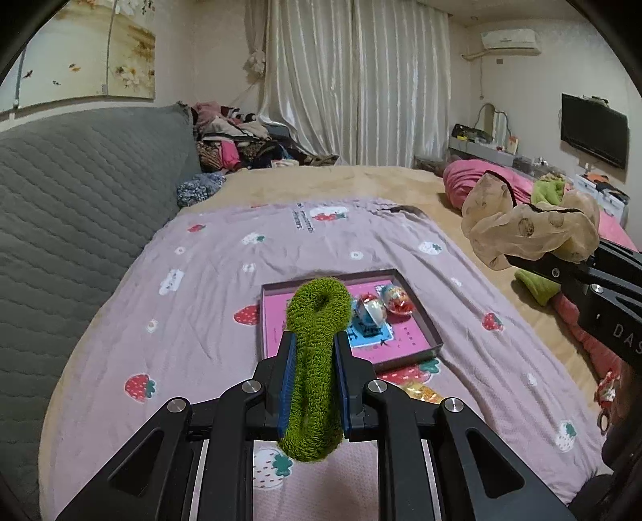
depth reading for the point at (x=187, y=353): 0.39m
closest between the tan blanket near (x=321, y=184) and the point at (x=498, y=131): the tan blanket near (x=321, y=184)
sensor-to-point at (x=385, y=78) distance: 2.00m
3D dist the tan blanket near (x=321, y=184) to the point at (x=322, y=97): 1.63m
